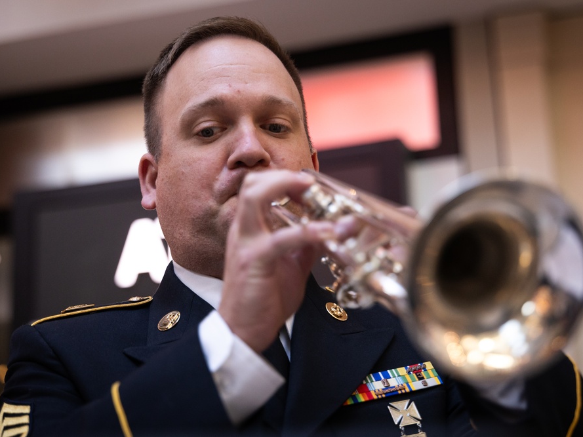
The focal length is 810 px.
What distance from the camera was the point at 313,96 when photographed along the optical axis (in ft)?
16.5

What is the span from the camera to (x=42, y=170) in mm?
5339

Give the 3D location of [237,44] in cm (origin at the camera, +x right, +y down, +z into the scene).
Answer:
(-16, -50, 230)

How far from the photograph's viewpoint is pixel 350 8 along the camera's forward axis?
15.3 feet

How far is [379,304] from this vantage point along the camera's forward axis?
7.33 feet

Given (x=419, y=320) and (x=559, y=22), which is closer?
(x=419, y=320)

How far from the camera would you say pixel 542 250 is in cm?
148

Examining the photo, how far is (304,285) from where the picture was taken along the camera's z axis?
1.71 meters

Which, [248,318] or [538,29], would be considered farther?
[538,29]

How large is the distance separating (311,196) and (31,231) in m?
3.11

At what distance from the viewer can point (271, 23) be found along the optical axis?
4751 millimetres

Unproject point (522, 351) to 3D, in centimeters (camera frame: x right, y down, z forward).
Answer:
(41, 24, 143)

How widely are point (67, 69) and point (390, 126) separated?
6.98 feet

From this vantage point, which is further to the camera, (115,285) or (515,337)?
(115,285)

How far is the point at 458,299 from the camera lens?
1463 mm

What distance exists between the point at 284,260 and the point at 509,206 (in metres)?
0.49

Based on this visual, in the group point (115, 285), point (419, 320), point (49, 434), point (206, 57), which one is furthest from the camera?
point (115, 285)

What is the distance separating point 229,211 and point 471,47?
10.6 ft

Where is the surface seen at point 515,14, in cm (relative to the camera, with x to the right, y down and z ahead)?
(131, -120, 471)

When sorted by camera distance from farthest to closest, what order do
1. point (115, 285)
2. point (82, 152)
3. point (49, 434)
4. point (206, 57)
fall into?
point (82, 152) → point (115, 285) → point (206, 57) → point (49, 434)

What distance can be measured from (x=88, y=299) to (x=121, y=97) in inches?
65.3

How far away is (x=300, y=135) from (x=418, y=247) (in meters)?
0.92

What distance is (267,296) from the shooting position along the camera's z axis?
5.22 ft
